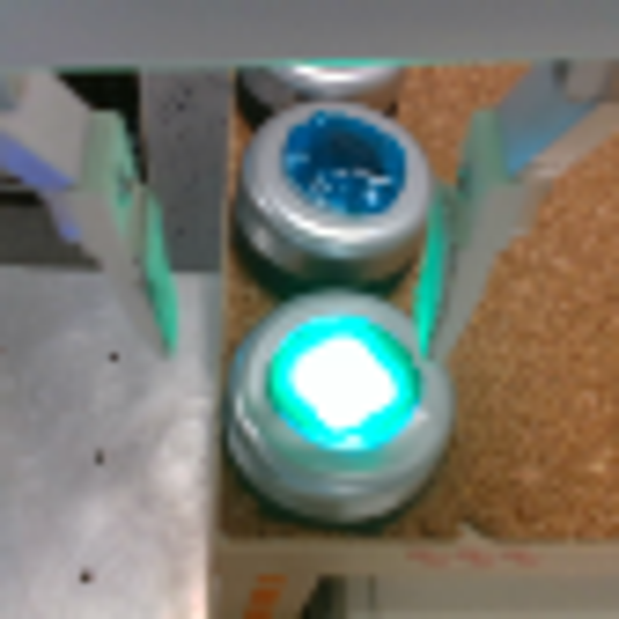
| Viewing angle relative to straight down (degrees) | 32 |
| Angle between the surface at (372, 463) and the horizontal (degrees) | 23 |
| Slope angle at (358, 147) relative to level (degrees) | 14 |
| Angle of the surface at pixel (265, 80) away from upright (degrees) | 10 |
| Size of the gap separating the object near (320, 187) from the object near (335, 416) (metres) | 0.015 |
